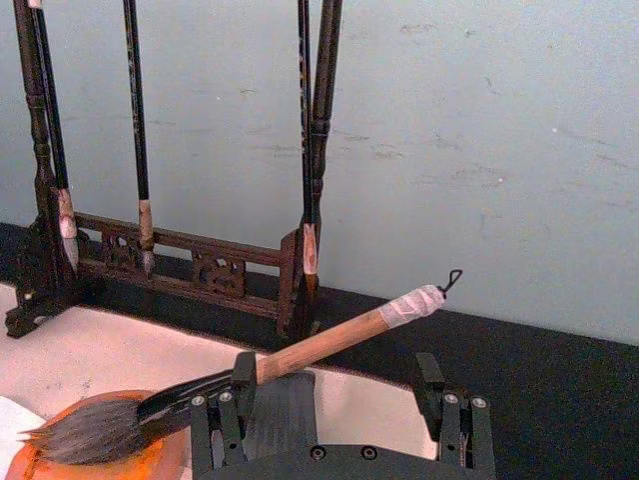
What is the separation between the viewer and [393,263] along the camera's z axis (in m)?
0.457

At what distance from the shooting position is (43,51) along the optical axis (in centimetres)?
30.1

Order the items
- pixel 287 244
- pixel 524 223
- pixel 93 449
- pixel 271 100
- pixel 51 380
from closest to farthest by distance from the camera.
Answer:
pixel 93 449
pixel 287 244
pixel 51 380
pixel 524 223
pixel 271 100

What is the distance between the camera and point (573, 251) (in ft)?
1.312

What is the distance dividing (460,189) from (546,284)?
13.9cm

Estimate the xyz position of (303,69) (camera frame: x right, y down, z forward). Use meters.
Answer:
(-0.009, -0.107, 0.245)

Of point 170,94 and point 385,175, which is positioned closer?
point 385,175

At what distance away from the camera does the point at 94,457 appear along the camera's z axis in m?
0.216

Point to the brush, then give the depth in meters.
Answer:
[319,345], 0.227 meters

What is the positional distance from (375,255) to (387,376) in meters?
0.156

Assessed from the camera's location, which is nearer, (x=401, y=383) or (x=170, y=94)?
(x=401, y=383)

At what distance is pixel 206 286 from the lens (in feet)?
1.109

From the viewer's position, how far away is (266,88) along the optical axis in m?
0.429

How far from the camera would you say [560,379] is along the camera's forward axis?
13.74 inches

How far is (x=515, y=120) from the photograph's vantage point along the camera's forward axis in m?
0.374

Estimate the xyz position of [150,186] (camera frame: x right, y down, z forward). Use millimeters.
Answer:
(-220, -71, 516)

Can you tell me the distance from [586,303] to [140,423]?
1.423 ft

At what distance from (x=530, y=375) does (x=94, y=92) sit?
581mm
